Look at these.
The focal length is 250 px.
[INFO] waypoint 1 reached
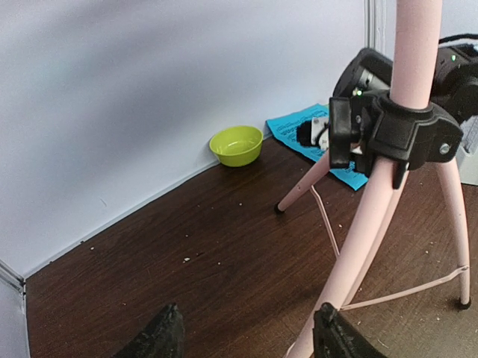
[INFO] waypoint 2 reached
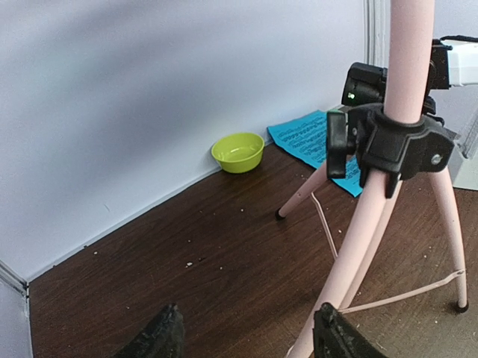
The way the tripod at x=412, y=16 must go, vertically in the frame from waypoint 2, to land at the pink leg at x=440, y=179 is down.
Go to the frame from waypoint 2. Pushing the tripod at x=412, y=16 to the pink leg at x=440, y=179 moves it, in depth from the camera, farther
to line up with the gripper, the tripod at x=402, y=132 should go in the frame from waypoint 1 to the left.
